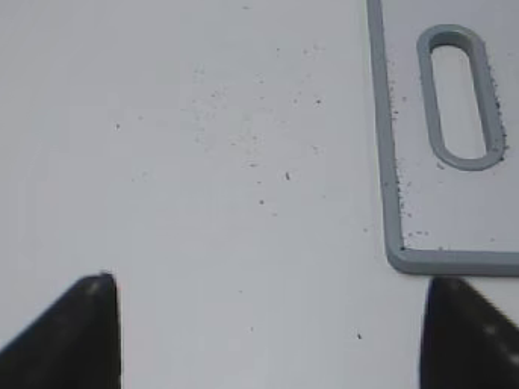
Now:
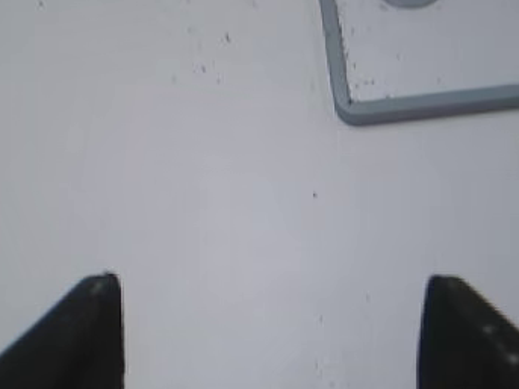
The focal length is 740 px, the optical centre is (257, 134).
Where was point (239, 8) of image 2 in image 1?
[302, 151]
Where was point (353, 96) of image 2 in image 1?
[406, 243]
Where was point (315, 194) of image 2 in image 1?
[359, 336]
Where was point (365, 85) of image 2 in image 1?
[418, 235]
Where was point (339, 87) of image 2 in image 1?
[392, 233]
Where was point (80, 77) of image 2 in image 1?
[143, 194]
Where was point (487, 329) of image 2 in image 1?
on the gripper
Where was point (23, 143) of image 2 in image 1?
[78, 247]
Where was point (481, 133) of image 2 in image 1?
out of view
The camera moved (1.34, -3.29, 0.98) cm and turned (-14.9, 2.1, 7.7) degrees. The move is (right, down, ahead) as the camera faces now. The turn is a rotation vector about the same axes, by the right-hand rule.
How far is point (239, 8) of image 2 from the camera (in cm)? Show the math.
In image 1: (302, 151)
Lens distortion: small
Corrected for the turn = (302, 151) rotated by (14.9, -2.1, -7.7) degrees = (264, -49)
Disparity in y = -49 - 8 = -57 px
Pixels from centre = -49 - 134 = -183 px
Depth = (focal length * move down - pixels from centre * move ahead) / disparity = (740 * (-3.29) - (-183) * 0.98) / (-57) = (-2434.6 - (-179.34)) / (-57) = -2255.26 / (-57) = 39.6 cm
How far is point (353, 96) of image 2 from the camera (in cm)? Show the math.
In image 1: (406, 243)
Lens distortion: small
Corrected for the turn = (406, 243) rotated by (14.9, -2.1, -7.7) degrees = (378, 31)
Disparity in y = 31 - 96 = -65 px
Pixels from centre = 31 - 134 = -103 px
Depth = (focal length * move down - pixels from centre * move ahead) / disparity = (740 * (-3.29) - (-103) * 0.98) / (-65) = (-2434.6 - (-100.94)) / (-65) = -2333.66 / (-65) = 35.9 cm
